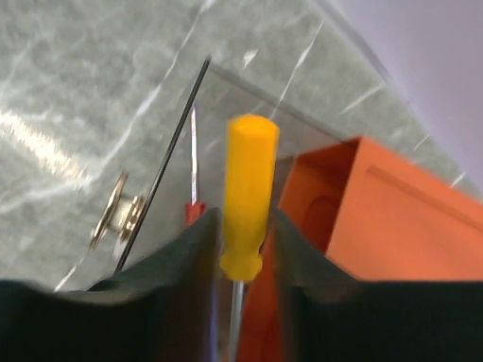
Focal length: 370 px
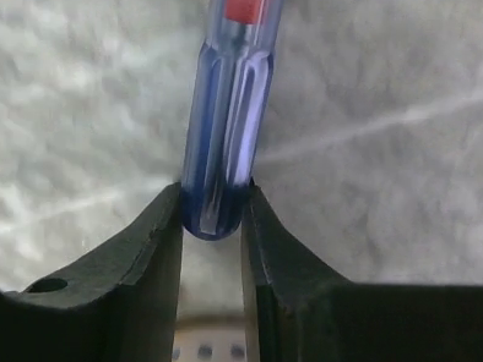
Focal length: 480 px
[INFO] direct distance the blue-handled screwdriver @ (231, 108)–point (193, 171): 2.3 cm.
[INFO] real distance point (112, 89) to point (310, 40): 5.5 cm.
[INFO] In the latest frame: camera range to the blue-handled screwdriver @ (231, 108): 11.8 cm.
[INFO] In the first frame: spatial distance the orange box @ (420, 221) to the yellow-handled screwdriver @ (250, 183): 12.5 cm.
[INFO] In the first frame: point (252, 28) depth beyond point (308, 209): 8.6 cm.
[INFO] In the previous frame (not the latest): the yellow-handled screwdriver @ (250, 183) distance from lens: 12.8 cm.
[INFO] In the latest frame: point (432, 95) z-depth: 13.8 cm.
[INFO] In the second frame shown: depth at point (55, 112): 13.2 cm.
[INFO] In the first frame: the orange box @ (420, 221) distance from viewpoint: 20.4 cm.
